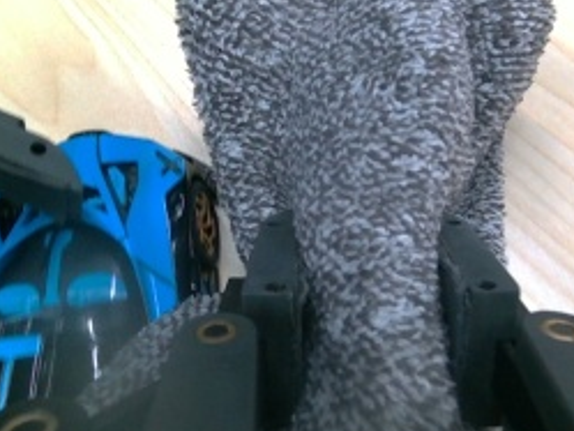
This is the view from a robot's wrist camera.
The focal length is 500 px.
camera-to-grey knitted cloth at column 360, row 95 distance:
7.7 centimeters
estimated 3D distance, the car at column 63, row 300 to the grey knitted cloth at column 360, row 95:
8.1 centimeters
closer to camera (the point at column 399, row 171 vs the car at column 63, row 300):
the point at column 399, row 171
